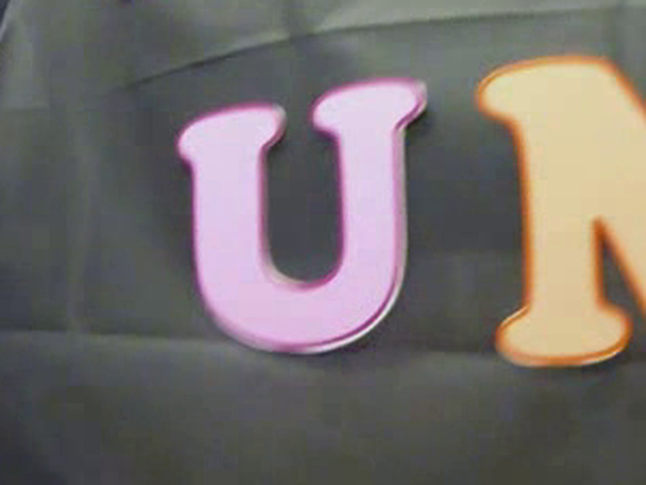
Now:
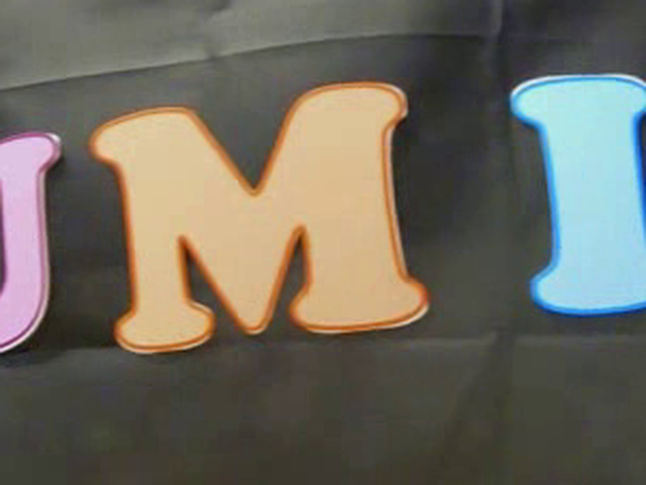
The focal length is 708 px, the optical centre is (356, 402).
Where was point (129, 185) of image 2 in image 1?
[529, 148]
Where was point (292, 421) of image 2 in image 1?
out of view
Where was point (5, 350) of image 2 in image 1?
[333, 348]
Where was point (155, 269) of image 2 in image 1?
[559, 258]
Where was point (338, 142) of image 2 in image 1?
out of view
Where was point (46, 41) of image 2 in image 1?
out of view
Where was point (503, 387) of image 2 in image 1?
out of view
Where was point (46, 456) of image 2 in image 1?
out of view
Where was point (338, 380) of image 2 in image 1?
out of view
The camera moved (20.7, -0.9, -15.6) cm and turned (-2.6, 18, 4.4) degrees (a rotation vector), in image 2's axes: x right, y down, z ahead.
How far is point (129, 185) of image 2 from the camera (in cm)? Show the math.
In image 1: (529, 148)
Lens distortion: too large to triangulate
Depth ≈ 76.7 cm
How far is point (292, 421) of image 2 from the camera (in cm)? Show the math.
In image 1: out of view, so can't triangulate
Depth ≈ 79.6 cm
